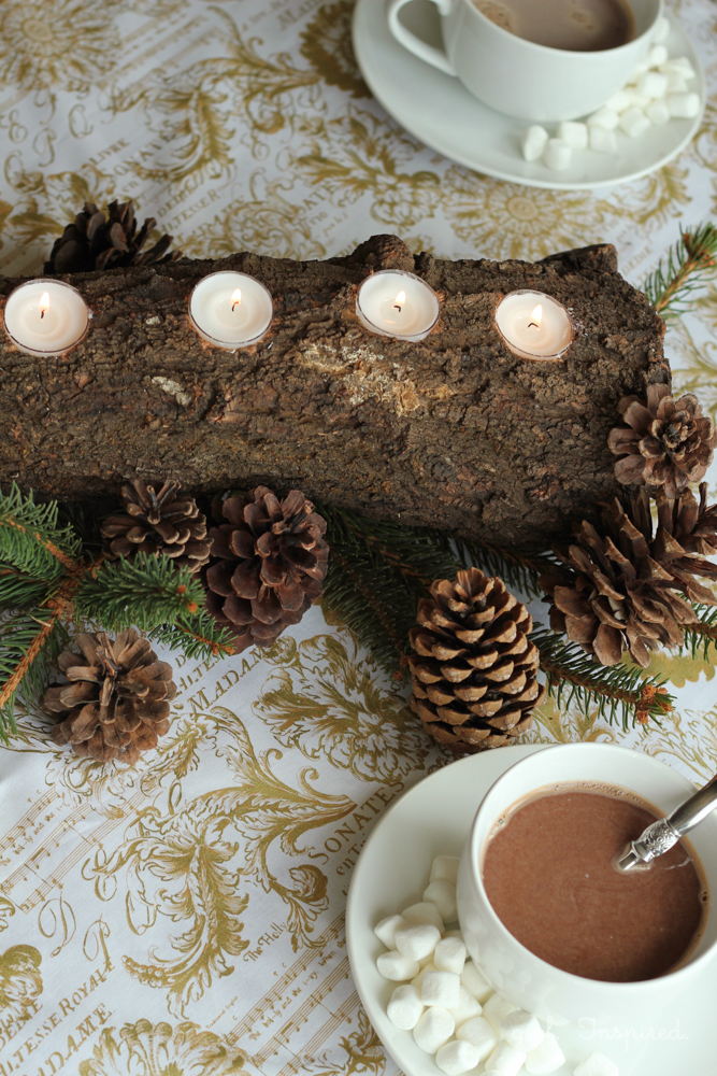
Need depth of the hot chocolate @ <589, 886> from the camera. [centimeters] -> It's roughly 41.2cm from the lens.
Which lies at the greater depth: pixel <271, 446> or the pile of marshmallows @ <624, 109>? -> The pile of marshmallows @ <624, 109> is further away.
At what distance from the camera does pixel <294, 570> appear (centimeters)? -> The depth is 46.9cm.
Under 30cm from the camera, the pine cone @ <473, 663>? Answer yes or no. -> No.
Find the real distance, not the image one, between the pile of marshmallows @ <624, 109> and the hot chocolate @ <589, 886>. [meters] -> approx 0.442m
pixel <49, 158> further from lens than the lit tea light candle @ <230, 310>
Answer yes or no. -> Yes.
